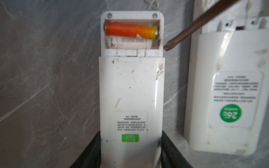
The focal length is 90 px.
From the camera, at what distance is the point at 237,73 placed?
6.9 centimetres

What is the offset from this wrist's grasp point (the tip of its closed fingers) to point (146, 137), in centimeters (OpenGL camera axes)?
(1.4, 0.6, 1.4)

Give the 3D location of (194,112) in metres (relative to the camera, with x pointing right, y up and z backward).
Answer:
(0.055, -0.024, -0.081)

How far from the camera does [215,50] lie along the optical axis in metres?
0.069

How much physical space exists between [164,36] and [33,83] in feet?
0.549

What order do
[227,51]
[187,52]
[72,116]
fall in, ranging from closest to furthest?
[227,51] → [187,52] → [72,116]

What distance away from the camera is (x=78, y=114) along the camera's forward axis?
0.389 feet

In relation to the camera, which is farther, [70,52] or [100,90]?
[70,52]

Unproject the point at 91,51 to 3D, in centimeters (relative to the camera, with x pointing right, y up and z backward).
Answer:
(-4.4, 3.1, -10.3)

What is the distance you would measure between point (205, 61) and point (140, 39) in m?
0.053

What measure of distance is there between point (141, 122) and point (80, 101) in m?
0.080

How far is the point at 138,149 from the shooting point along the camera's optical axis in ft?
0.267

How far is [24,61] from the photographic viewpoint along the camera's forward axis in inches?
4.69

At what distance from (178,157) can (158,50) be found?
0.073 metres

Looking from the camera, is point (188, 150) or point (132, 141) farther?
point (188, 150)

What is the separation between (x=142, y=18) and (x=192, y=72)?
0.060 metres

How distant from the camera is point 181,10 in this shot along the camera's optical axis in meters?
0.084

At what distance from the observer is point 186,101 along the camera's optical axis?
9.5cm

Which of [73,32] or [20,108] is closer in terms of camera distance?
[73,32]

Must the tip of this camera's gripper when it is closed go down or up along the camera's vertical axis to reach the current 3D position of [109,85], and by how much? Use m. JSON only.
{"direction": "up", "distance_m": 0.048}

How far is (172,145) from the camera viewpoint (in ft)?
0.237

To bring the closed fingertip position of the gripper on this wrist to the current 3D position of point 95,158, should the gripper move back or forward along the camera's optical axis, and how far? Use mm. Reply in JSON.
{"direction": "back", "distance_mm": 26}

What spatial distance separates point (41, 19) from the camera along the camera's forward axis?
0.107 metres

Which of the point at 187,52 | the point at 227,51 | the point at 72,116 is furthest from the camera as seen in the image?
the point at 72,116

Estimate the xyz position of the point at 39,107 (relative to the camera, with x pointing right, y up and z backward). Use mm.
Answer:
(-123, -32, -127)

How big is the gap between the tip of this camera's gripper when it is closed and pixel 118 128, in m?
0.022

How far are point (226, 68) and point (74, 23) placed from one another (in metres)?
0.143
